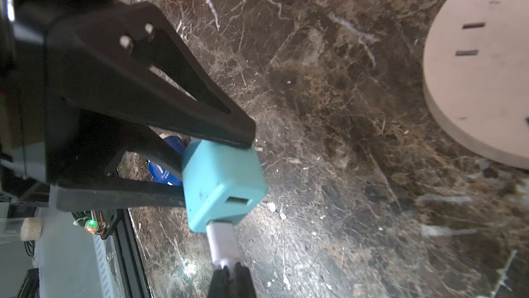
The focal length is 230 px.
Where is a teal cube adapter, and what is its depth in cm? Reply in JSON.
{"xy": [224, 183], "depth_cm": 9.4}
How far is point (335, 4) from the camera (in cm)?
18.8
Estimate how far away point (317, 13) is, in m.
0.198
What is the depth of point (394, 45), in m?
0.158
